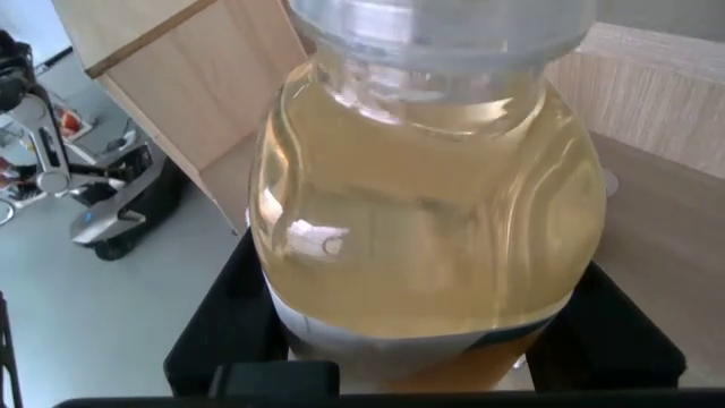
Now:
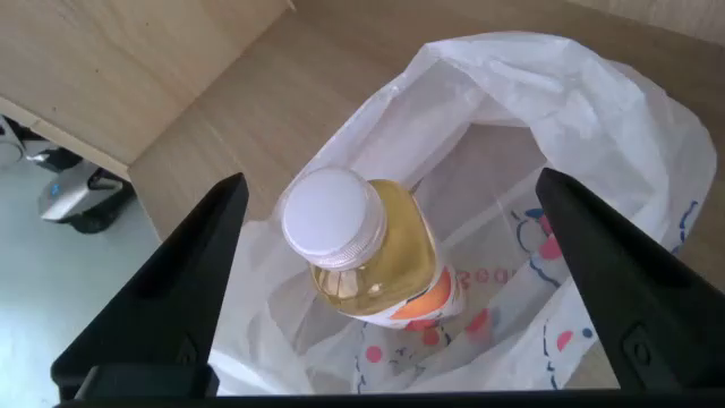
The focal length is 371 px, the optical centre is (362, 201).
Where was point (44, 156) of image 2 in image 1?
[81, 190]
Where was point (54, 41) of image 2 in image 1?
[182, 94]
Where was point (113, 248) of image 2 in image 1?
[127, 274]
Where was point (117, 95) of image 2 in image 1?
[205, 128]
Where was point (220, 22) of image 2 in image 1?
[272, 91]
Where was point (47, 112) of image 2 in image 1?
[165, 134]
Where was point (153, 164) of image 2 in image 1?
[216, 175]
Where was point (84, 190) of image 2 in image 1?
[113, 219]
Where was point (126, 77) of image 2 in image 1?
[213, 118]
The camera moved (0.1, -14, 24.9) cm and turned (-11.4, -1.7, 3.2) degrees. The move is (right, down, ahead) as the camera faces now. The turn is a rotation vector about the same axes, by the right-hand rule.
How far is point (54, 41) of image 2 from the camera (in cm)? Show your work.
In image 1: (182, 94)
Lens distortion: small
Without the rotation = (182, 94) rotated by (11.4, 1.7, -3.2) degrees = (174, 21)
Disparity in x = 174 - 54 = 120 px
Pixels from centre = 174 - 362 = -188 px
Depth = (focal length * move right - pixels from centre * move ahead) / disparity = (371 * 0.1 - (-188) * 24.9) / 120 = (37.1 - (-4681.2)) / 120 = 4718.3 / 120 = 39.3 cm
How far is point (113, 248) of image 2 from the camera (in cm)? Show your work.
In image 1: (127, 274)
Lens distortion: small
Without the rotation = (127, 274) rotated by (11.4, 1.7, -3.2) degrees = (149, 211)
Disparity in y = 211 - 248 = -37 px
Pixels from centre = 211 - 201 = 10 px
Depth = (focal length * move down - pixels from centre * move ahead) / disparity = (371 * (-14) - 10 * 24.9) / (-37) = (-5194 - 249) / (-37) = -5443 / (-37) = 147.1 cm
